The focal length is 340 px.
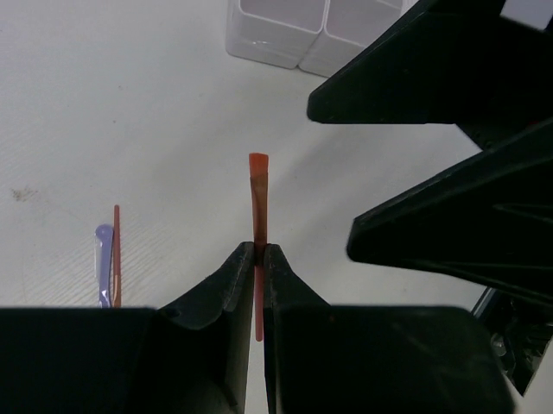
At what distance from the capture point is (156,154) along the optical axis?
0.347 meters

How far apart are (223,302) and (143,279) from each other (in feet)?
0.865

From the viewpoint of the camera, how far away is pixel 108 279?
30.7cm

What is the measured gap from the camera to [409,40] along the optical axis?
139 mm

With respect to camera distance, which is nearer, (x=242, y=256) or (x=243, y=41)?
(x=242, y=256)

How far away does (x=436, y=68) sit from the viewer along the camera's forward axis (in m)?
0.147

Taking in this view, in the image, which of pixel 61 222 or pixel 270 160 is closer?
pixel 61 222

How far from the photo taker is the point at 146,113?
0.353 metres

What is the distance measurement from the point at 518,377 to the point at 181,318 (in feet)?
0.186

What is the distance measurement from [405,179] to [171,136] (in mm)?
304

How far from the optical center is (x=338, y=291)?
0.386m

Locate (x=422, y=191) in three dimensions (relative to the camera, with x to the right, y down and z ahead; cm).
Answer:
(3.7, -0.5, 8.2)

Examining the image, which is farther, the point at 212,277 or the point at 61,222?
the point at 61,222

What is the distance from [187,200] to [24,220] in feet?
0.473

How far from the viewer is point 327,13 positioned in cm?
35.8

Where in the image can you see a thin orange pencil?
(257, 203)

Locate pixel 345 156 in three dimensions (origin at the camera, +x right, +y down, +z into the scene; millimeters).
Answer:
(91, -71, 427)

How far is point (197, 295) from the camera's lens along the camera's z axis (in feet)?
0.288
